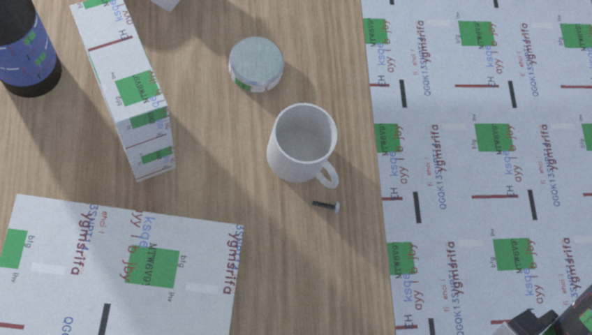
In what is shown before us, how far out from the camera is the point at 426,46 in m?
2.07

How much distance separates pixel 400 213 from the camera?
1872 millimetres

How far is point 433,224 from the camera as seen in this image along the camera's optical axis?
1.88m

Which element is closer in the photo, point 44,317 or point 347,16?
point 44,317

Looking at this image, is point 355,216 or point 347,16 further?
point 347,16

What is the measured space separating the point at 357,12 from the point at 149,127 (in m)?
0.47

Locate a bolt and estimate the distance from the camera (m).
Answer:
[327, 205], 0.901 m

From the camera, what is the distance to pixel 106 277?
30.72 inches

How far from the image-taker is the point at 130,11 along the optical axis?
96.6cm

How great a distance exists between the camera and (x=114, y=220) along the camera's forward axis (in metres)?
0.80

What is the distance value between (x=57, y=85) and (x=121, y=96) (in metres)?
0.29

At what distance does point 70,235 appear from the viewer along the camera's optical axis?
79.0cm

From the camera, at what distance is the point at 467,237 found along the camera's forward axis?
1880 mm

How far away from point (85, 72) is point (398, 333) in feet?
3.98

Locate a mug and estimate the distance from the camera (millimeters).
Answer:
[303, 143], 936 millimeters

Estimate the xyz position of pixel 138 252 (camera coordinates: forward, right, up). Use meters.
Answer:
(0.796, -0.206, -0.111)

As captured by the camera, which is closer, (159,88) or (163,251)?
(159,88)

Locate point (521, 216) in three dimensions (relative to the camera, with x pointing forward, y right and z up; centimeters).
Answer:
(192.9, 71.4, -15.4)

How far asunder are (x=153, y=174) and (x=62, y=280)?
19.6cm

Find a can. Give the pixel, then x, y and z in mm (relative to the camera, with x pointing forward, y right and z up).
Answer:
(256, 64), at (931, -60, 158)

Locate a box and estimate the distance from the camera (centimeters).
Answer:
(127, 85), 68.1 centimeters
